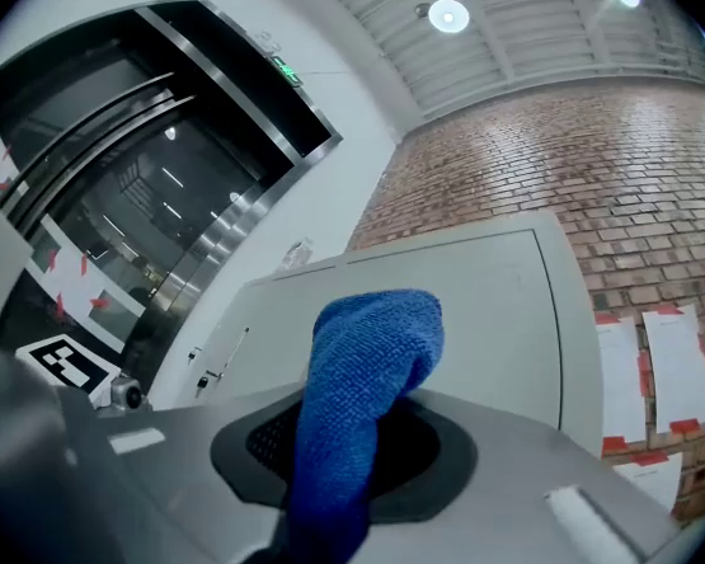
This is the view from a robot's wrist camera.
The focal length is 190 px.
far object the spot at pixel (278,118) vs the blue cloth @ (363,386):
spot at pixel (278,118)
depth difference (the spot at pixel (471,126) farther than the spot at pixel (479,334)) (cm):
137
measured depth of the spot at pixel (412,296) (cm):
9
distant one of the spot at pixel (194,239), the spot at pixel (465,147):
spot at pixel (465,147)
distance from camera to the spot at pixel (283,374) (cm):
25
